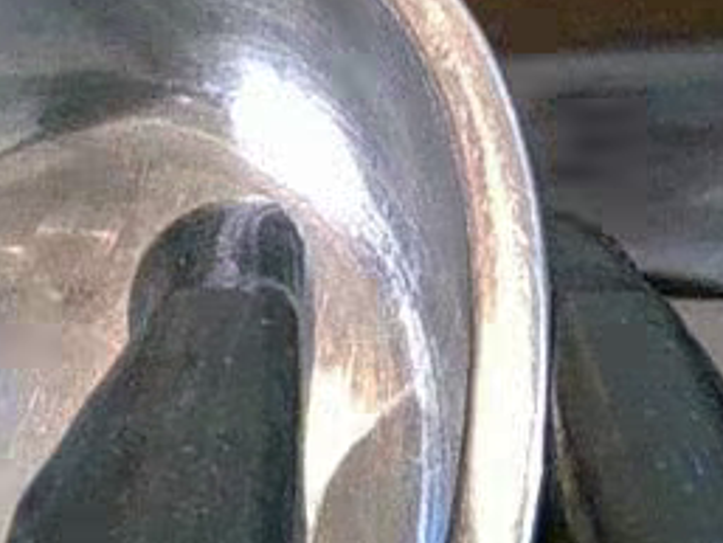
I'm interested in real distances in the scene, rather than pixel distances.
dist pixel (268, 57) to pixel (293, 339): 7 cm
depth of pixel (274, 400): 7 cm
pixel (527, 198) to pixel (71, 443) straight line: 4 cm
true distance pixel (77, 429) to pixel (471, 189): 3 cm
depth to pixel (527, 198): 8 cm
